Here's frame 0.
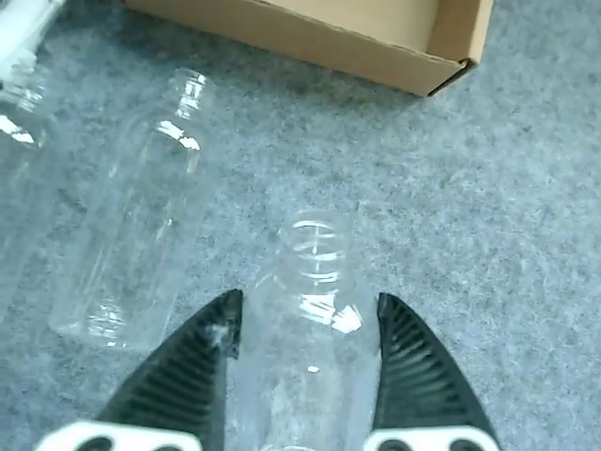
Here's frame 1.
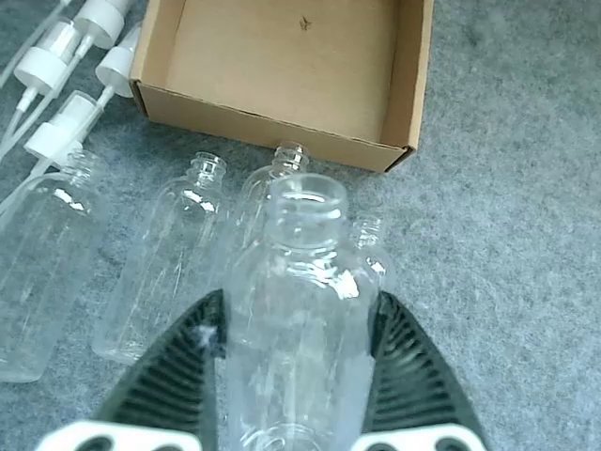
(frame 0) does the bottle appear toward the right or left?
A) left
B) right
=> A
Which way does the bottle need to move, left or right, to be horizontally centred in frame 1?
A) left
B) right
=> B
